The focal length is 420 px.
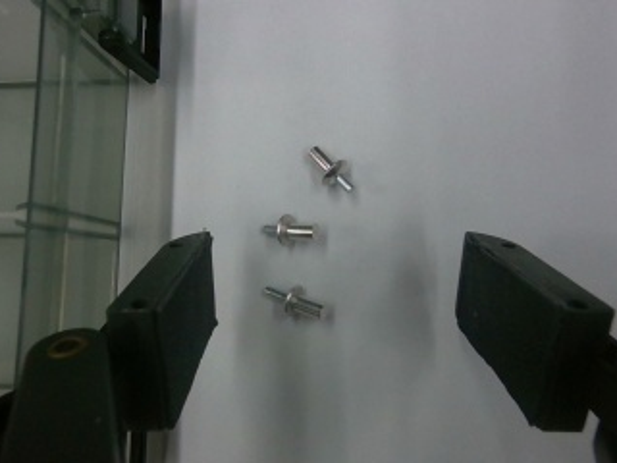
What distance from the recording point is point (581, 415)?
0.228 ft

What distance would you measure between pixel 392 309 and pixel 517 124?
0.065 m

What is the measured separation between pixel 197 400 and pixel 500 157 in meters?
0.113

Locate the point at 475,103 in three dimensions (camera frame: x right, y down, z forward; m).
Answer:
(0.049, -0.038, 0.123)

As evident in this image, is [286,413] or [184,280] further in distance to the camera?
[286,413]

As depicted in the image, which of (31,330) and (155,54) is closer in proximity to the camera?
(31,330)

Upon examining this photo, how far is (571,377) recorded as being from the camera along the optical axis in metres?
0.067

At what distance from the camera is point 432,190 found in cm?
12.2

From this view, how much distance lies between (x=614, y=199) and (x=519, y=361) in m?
0.074

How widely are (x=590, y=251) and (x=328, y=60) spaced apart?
9.4 centimetres

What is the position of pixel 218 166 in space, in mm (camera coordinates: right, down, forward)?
(-27, -20, 127)

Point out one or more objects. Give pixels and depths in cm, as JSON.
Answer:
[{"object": "screws", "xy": [295, 299], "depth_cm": 11.8}]

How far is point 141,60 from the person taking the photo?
0.377 feet

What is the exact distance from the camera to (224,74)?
0.423ft

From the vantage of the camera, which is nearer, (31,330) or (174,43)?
(31,330)

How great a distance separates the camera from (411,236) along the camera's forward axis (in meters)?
0.121

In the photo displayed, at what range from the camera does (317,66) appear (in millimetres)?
127

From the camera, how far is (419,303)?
0.119 metres
